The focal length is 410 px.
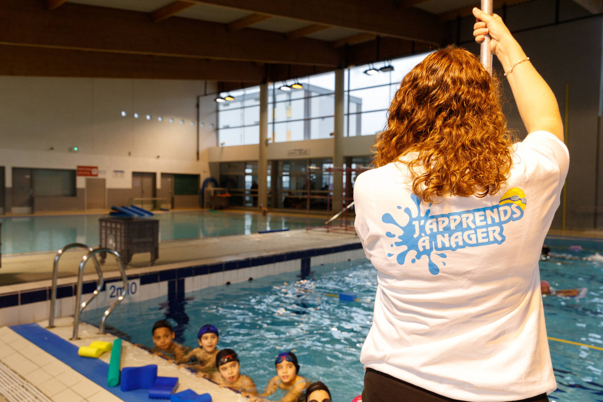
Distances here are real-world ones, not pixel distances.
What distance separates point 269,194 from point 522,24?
12.4m

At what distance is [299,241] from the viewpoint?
8312 mm

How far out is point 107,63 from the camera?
991 centimetres

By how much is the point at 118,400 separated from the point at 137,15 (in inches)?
329

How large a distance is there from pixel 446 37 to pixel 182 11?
8.18 metres

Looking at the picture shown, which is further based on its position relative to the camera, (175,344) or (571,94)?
(571,94)

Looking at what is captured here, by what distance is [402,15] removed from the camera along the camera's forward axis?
1037 centimetres

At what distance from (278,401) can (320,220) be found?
1230cm

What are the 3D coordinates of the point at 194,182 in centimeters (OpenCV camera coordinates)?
(-583, -101, 2227)

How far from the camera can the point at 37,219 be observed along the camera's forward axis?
14281 mm

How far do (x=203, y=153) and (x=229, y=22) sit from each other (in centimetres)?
1315

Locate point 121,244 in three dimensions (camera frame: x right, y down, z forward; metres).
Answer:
(-2.42, 0.59, 5.47)

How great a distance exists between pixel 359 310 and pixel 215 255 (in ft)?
8.76

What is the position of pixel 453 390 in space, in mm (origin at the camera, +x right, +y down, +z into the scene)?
(293, 364, 783)

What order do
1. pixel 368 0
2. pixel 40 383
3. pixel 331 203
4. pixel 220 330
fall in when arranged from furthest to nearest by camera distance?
1. pixel 331 203
2. pixel 368 0
3. pixel 220 330
4. pixel 40 383

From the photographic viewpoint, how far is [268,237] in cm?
905

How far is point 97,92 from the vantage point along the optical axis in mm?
18219

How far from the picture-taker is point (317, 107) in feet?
59.3

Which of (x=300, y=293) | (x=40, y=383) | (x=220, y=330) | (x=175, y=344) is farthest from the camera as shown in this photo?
(x=300, y=293)

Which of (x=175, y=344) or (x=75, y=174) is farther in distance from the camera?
(x=75, y=174)

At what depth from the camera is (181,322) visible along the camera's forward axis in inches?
169

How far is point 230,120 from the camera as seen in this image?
22.3m
